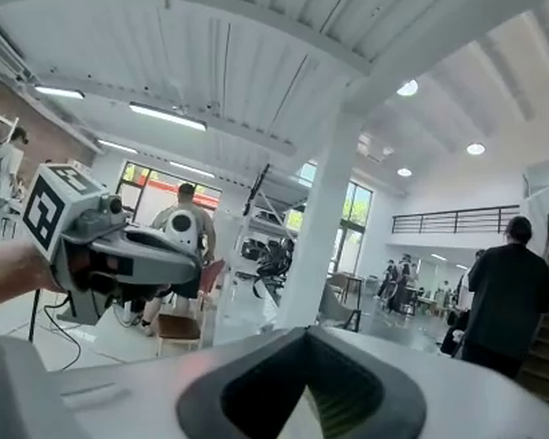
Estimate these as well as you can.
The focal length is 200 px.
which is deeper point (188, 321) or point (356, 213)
Point (356, 213) is more distant.
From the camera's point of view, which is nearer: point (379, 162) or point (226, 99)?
The nearer one is point (226, 99).
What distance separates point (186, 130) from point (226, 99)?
Straight line: 1.50 metres.
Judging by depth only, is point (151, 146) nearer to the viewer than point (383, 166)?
Yes
